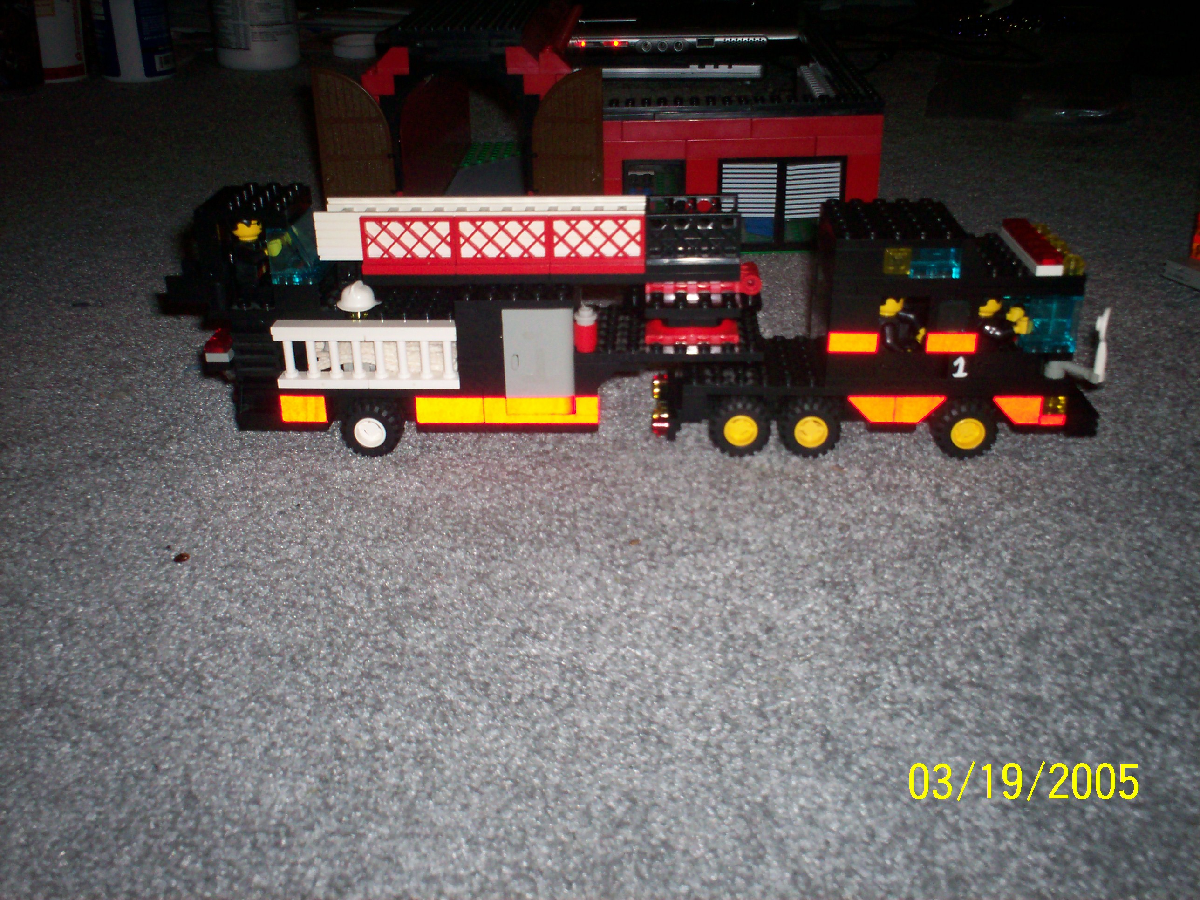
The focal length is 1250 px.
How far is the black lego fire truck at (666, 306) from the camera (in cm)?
44.1
